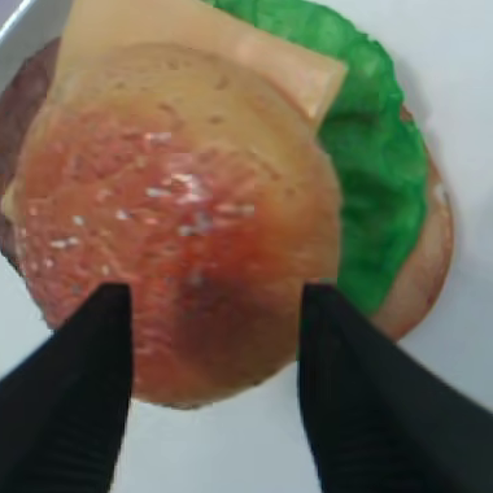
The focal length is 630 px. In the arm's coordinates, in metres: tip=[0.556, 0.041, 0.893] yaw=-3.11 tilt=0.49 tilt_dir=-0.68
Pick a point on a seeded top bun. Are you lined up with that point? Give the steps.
Seeded top bun: pixel (180, 261)
Spot straight below the gripper: (224, 318)
Gap right in the image ≈ -0.008 m
Gap up in the image ≈ 0.012 m
Image right, in the arm's axes = (cos(yaw), sin(yaw)) = (cos(-3.11), sin(-3.11)) = (-1.000, -0.032)
Image up, in the arm's axes = (-sin(yaw), cos(yaw)) = (0.032, -1.000)
Move = gap right · image right + gap up · image up = -0.008 · (-1.000, -0.032) + 0.012 · (0.032, -1.000) = (0.008, -0.012) m
Goal = tip + move = (0.556, 0.041) + (0.008, -0.012) = (0.564, 0.029) m
Length of the move = √(0.008² + (-0.012)²) = 0.014 m
Lined up (within 0.02 m)? 0.014 < 0.02, so yes
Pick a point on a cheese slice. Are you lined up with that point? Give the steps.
Cheese slice: pixel (142, 13)
Spot straight below the gripper: (224, 318)
Gap right in the image ≈ -0.040 m
Gap up in the image ≈ 0.071 m
Image right, in the arm's axes = (cos(yaw), sin(yaw)) = (cos(-3.11), sin(-3.11)) = (-1.000, -0.032)
Image up, in the arm's axes = (-sin(yaw), cos(yaw)) = (0.032, -1.000)
Move = gap right · image right + gap up · image up = -0.040 · (-1.000, -0.032) + 0.071 · (0.032, -1.000) = (0.042, -0.070) m
Goal = tip + move = (0.556, 0.041) + (0.042, -0.070) = (0.598, -0.029) m
Length of the move = √(0.042² + (-0.070)²) = 0.082 m
Lined up (within 0.02 m)? 0.082 ≥ 0.02, so no
